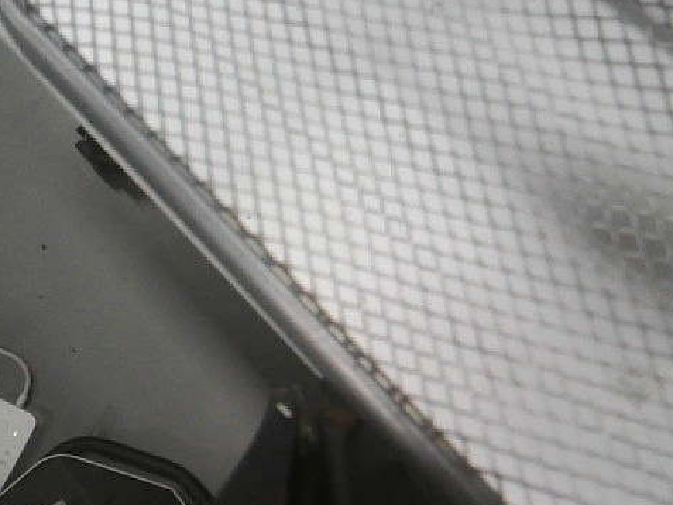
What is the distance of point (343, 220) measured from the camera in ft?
0.579

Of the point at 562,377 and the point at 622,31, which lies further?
the point at 622,31

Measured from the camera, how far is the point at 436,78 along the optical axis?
186mm

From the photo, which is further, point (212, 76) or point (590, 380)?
point (212, 76)

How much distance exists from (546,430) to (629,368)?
0.079ft

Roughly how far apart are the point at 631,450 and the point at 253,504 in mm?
109

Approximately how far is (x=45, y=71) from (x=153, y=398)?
0.697 metres

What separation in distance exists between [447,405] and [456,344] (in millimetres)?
14

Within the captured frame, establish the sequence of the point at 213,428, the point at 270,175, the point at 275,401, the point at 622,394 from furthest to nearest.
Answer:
1. the point at 213,428
2. the point at 270,175
3. the point at 622,394
4. the point at 275,401

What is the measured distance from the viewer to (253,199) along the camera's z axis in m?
0.180

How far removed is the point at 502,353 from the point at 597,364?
0.069 feet

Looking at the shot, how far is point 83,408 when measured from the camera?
837mm

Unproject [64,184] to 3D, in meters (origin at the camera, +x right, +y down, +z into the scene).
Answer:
(-0.359, -0.090, 0.902)

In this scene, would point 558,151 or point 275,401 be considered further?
point 558,151

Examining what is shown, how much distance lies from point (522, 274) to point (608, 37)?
2.73 inches

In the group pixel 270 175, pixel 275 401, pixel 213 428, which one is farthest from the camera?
pixel 213 428

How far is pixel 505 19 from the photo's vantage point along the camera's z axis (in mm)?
190

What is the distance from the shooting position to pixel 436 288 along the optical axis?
0.170 meters

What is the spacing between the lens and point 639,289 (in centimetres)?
16.6

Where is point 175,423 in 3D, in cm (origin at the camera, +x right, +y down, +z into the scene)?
(-19.4, 20.6, 82.8)

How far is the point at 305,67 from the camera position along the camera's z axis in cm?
19.0

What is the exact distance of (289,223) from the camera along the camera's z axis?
0.583 feet

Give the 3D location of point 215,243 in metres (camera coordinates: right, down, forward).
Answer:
(-0.032, -0.002, 0.178)
